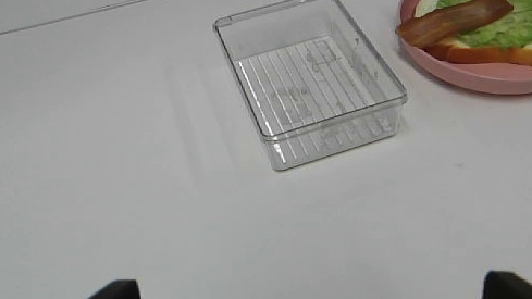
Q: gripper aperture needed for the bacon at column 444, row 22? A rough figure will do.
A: roughly 1 inch
